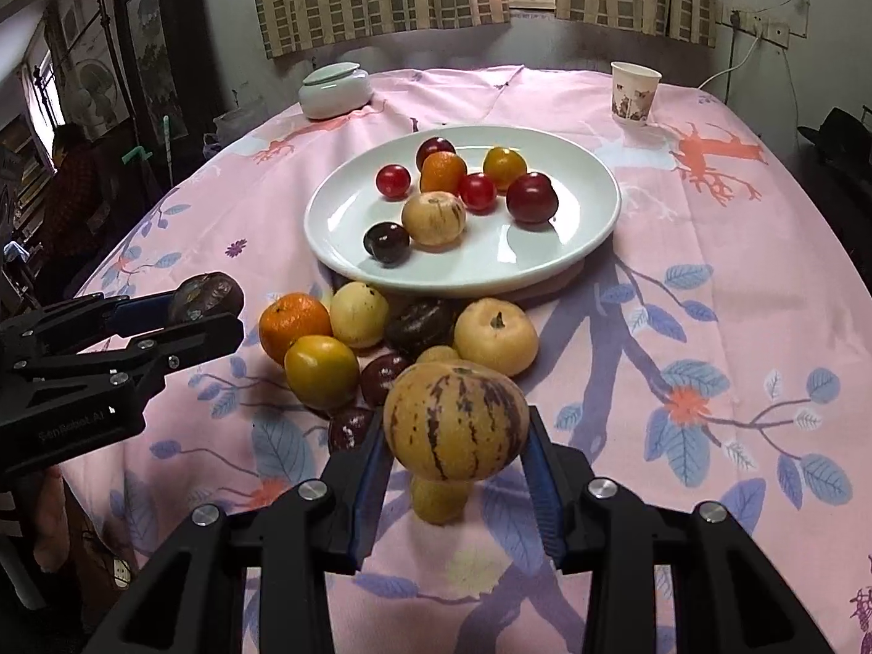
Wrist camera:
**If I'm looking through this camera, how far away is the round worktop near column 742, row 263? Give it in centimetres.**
Around 23.9 centimetres.

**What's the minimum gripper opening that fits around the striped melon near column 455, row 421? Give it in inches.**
roughly 1.6 inches

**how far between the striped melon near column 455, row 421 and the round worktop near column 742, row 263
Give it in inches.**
That's roughly 11.0 inches.

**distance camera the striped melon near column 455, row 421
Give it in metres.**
Close to 0.093 metres.

